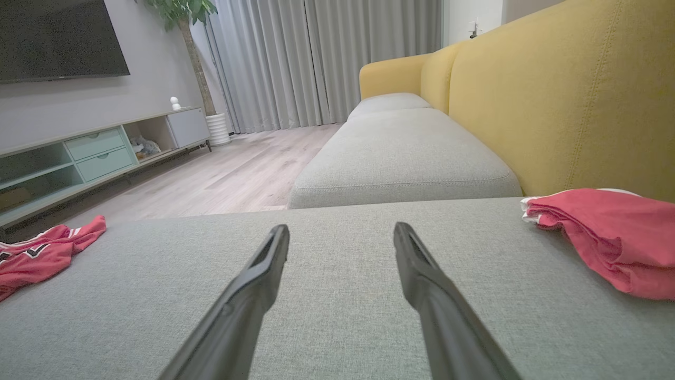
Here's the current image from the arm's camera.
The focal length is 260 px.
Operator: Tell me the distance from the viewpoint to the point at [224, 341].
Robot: 6 centimeters.
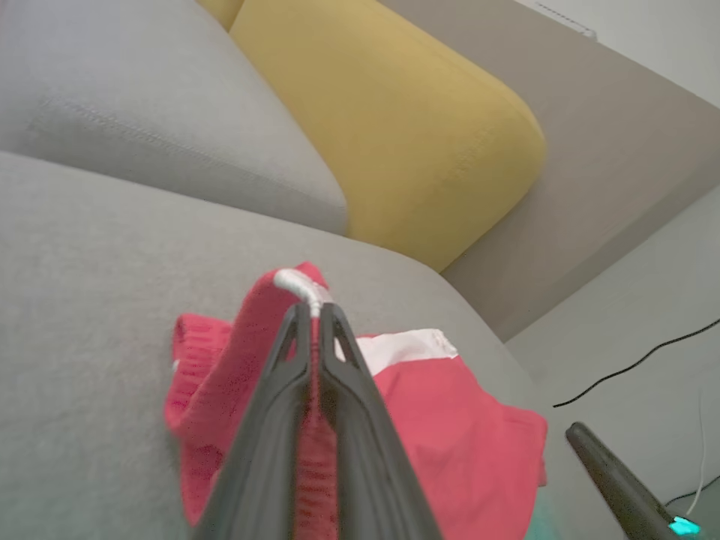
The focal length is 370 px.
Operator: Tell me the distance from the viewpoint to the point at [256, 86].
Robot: 82 centimeters.
